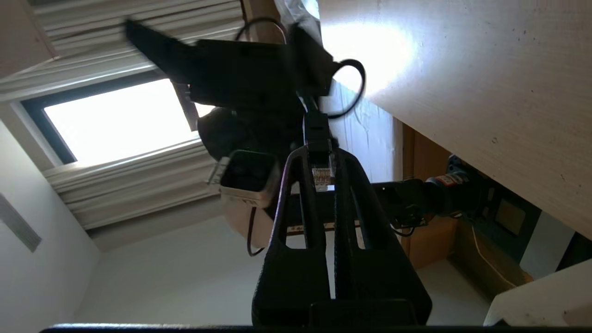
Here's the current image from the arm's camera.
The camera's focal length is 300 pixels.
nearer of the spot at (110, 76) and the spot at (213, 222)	spot at (110, 76)
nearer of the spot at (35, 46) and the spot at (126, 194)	spot at (35, 46)
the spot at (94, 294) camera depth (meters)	2.2
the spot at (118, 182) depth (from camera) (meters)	2.3
